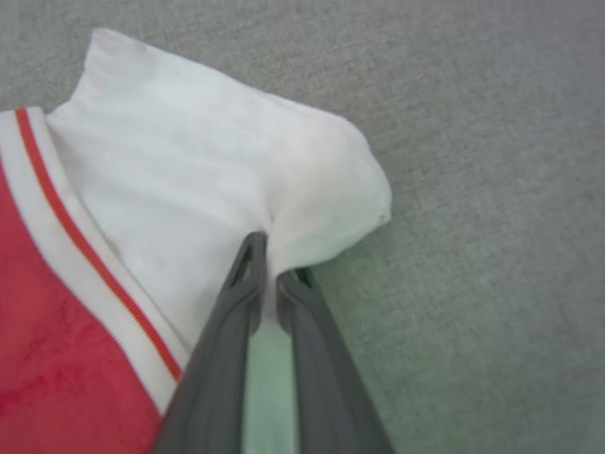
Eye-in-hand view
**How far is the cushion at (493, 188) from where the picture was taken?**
About 11.5 centimetres.

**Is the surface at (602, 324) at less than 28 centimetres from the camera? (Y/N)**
Y.

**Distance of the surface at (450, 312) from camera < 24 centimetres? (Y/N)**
Y.

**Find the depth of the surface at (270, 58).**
About 11.6 centimetres.

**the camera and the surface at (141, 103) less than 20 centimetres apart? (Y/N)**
Y.

